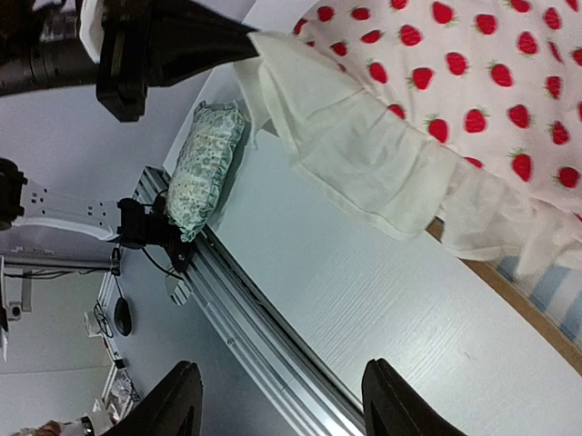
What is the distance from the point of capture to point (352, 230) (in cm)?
40.9

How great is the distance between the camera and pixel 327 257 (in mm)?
428

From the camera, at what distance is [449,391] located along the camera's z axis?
30.1cm

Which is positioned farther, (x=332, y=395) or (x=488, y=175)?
(x=332, y=395)

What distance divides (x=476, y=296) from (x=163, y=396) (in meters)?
0.343

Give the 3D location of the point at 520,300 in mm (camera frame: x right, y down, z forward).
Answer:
(187, 65, 194)

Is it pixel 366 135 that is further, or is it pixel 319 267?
pixel 319 267

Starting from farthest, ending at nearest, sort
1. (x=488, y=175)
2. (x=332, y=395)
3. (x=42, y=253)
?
(x=42, y=253), (x=332, y=395), (x=488, y=175)

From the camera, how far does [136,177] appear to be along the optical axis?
2.450 ft

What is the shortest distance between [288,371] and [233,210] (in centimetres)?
28.9

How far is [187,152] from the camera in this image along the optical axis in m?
0.551

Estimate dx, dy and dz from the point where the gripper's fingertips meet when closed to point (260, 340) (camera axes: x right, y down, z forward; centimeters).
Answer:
(-3.8, 14.3, 38.1)

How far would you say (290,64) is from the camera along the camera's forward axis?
0.196m

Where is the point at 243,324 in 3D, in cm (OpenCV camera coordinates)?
(-6.9, 17.7, 49.8)

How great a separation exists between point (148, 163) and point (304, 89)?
25.56 inches

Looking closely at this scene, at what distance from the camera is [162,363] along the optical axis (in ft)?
2.113

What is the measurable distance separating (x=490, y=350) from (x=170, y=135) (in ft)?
2.558

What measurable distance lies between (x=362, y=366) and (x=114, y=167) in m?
0.690

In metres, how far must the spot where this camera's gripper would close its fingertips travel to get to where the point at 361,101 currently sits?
0.200

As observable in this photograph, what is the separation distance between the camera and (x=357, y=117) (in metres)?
0.225

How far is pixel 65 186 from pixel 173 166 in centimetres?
27.9

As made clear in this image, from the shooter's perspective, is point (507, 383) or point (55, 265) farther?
point (55, 265)

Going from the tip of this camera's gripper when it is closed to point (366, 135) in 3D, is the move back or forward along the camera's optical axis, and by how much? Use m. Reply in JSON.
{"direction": "forward", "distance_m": 0.137}

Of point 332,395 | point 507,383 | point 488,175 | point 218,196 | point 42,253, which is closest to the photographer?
point 488,175

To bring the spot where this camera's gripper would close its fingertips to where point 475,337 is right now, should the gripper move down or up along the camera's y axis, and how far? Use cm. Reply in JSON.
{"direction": "down", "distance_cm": 8.4}

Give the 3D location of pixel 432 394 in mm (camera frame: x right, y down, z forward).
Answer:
(182, 217, 313)

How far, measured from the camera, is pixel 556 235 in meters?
0.180
